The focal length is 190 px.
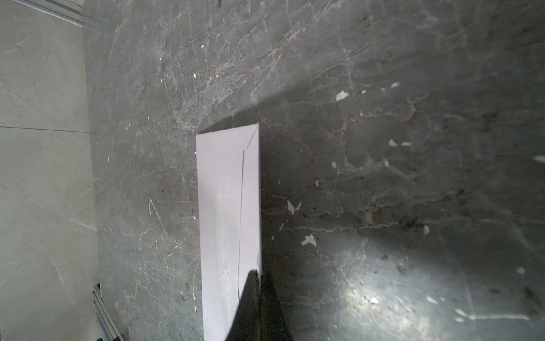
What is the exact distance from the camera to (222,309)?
0.632ft

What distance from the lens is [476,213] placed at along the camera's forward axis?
8.3cm

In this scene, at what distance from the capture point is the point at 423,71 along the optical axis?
91 millimetres

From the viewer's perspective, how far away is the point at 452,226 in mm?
88

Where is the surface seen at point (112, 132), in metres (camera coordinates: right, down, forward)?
(-0.288, -0.069, 0.373)

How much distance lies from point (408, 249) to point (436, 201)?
0.089 ft

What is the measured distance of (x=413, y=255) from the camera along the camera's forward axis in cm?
9.8

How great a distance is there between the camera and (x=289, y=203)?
0.461ft

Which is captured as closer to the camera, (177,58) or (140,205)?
(177,58)

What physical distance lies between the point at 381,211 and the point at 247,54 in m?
0.14

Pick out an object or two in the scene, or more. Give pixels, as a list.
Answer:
- envelope (224,206)

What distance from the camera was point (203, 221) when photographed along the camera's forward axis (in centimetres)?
20.6

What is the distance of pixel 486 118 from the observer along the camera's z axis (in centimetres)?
8.0

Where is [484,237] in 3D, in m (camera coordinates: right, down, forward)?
(0.097, 0.027, 0.082)

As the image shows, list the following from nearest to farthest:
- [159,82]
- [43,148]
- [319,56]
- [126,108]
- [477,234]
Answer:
[477,234] → [319,56] → [159,82] → [126,108] → [43,148]

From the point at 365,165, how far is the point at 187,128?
0.18 m

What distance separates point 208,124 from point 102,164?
39.4cm

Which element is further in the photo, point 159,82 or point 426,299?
point 159,82
